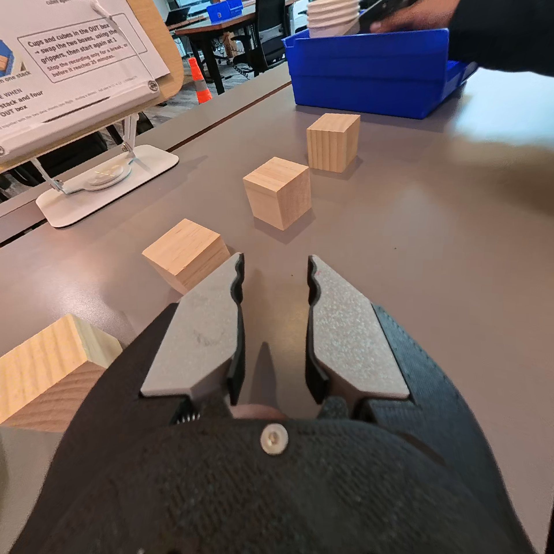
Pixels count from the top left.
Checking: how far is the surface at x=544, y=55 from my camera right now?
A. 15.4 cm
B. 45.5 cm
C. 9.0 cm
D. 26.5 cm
D.
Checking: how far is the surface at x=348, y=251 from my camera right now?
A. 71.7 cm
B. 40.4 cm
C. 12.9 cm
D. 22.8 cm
D.
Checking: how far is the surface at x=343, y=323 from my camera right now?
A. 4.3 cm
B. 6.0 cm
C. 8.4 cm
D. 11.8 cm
C.
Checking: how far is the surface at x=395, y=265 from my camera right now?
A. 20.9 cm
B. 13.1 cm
A.
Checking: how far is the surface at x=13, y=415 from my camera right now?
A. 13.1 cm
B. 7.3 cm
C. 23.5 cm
A.
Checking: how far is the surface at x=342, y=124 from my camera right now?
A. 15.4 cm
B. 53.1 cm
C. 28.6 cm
C.
